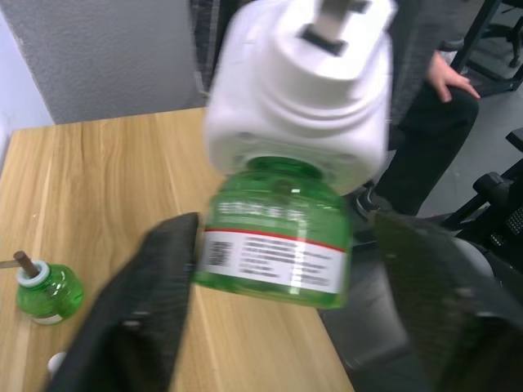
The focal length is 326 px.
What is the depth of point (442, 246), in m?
0.07
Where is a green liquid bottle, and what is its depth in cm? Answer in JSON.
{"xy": [275, 241], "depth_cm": 7.4}
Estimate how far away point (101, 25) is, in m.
0.58
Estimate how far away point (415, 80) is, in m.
0.09
